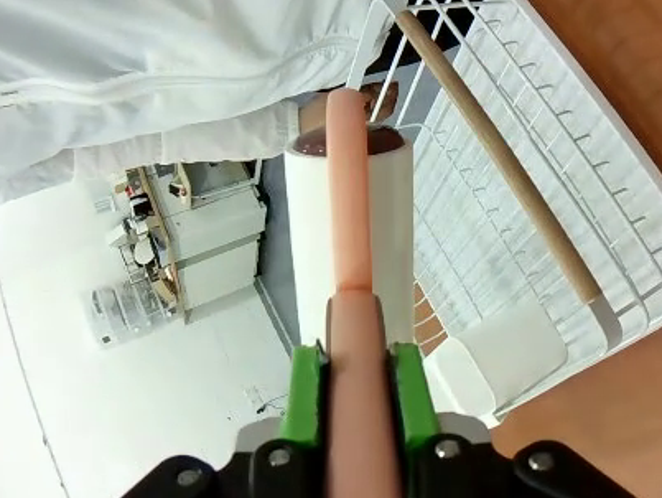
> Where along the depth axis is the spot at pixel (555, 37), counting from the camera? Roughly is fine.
44 centimetres
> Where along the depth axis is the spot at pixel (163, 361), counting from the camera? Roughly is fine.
476 centimetres
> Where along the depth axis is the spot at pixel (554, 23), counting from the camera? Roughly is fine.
45 centimetres
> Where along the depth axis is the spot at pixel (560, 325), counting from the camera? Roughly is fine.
57 centimetres
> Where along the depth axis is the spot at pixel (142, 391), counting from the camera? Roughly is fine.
463 centimetres
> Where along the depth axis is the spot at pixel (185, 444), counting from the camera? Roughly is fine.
457 centimetres
